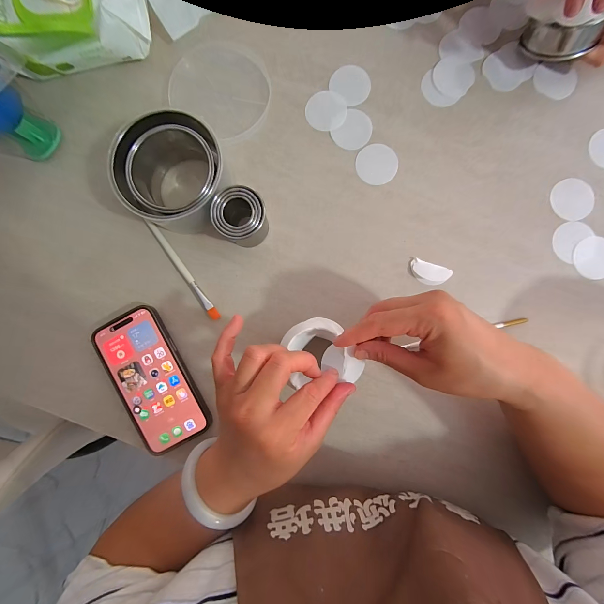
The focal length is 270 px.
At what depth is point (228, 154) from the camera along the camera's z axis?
1.082 feet

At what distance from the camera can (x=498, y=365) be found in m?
0.20

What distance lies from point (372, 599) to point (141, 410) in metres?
0.28

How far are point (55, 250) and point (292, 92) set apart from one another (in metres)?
0.35

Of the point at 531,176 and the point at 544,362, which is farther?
the point at 531,176

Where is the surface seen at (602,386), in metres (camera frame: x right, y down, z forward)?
(0.338, 0.096, 0.310)

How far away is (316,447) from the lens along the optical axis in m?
0.24

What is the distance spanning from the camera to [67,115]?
1.078 feet

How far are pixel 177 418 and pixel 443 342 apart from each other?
28.8 cm

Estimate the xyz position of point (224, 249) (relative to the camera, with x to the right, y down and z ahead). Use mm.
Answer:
(-93, -62, 330)

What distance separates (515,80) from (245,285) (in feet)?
1.33

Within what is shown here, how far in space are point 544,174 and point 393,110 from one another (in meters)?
0.19

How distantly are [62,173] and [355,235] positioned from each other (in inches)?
14.10

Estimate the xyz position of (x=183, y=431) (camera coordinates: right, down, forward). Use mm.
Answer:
(-134, 147, 311)

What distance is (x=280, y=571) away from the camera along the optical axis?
0.21 metres

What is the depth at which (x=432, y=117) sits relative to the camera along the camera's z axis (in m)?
0.33

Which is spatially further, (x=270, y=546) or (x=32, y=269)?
(x=32, y=269)

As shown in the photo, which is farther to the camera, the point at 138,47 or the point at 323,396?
the point at 138,47

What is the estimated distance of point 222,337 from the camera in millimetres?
239

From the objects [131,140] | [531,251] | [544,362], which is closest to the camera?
[544,362]

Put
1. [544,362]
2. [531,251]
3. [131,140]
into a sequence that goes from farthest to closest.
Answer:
[531,251] > [131,140] > [544,362]

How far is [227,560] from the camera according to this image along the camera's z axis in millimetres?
224

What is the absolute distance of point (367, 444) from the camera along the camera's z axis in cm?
31.6
